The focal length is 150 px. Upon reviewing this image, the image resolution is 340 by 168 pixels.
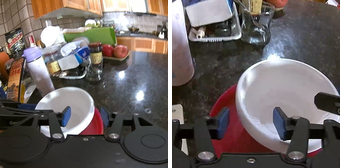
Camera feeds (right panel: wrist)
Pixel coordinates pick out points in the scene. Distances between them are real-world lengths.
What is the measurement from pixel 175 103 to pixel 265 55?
0.702ft

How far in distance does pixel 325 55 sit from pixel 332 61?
0.025m

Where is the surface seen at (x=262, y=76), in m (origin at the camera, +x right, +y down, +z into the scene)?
(0.007, -0.007, 0.162)

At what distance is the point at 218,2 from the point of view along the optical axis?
295mm

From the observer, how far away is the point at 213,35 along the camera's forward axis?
0.331 meters

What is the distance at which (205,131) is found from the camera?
81mm

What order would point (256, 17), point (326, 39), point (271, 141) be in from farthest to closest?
point (326, 39), point (256, 17), point (271, 141)

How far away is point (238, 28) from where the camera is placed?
349mm

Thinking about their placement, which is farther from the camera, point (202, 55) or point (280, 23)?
point (280, 23)

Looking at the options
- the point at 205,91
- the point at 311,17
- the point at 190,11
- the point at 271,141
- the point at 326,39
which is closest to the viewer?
the point at 271,141

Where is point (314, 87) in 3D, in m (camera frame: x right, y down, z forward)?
(0.070, 0.005, 0.173)

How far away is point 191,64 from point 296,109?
0.199 metres

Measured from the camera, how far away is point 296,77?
0.579ft

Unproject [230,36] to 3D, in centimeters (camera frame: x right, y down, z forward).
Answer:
(-5.9, -11.0, 34.1)

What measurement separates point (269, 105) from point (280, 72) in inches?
1.56

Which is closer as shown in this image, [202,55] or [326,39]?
[202,55]

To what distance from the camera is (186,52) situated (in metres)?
0.233

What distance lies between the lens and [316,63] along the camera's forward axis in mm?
344

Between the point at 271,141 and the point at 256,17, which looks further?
the point at 256,17

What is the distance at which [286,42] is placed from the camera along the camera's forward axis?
1.252ft

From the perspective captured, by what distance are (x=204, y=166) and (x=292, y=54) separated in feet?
1.101

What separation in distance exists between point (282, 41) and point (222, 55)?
0.538 feet

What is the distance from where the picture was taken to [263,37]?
1.203 feet
